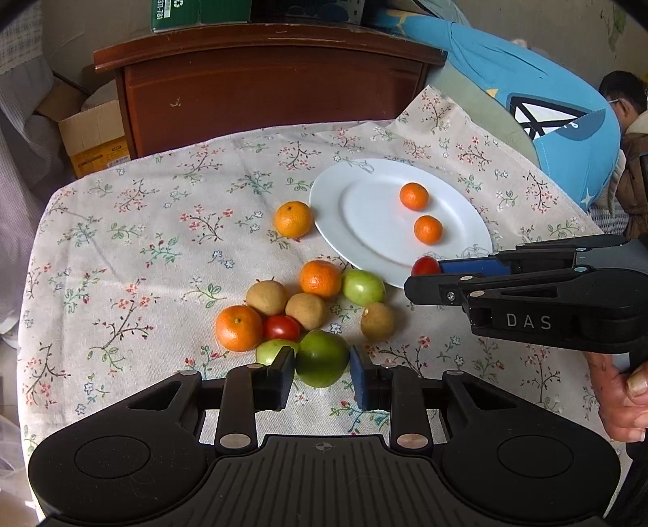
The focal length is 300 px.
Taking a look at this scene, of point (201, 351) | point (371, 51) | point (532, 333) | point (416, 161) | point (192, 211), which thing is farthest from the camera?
point (416, 161)

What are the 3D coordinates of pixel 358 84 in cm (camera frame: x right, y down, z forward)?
(4.8, -28.6, 37.5)

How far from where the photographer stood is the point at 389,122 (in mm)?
447

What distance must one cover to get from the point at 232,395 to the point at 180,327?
0.482 ft

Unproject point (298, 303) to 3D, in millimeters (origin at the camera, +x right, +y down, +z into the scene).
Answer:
(-18, 17, 210)

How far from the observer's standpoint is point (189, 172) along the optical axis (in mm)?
313

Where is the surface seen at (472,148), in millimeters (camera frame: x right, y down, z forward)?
(210, -188, 367)

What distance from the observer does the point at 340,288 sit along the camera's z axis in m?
0.229

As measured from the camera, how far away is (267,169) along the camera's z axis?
335 millimetres

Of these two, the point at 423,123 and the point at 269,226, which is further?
the point at 423,123

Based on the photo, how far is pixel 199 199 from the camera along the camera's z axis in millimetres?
292

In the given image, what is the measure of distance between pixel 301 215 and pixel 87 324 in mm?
208

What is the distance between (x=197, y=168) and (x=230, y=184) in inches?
2.36

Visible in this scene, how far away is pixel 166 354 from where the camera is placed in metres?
0.189

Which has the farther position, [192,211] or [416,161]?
[416,161]

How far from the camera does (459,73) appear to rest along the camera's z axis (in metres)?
0.352

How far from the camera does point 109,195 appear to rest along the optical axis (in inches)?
10.94

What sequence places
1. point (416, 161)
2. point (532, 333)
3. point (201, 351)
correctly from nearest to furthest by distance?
point (532, 333) < point (201, 351) < point (416, 161)

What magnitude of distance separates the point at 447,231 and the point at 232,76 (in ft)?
1.040

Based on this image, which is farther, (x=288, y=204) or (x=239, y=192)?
(x=239, y=192)

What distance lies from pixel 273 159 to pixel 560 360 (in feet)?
1.287

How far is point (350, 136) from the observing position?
42.0 cm

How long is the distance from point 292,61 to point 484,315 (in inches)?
14.53
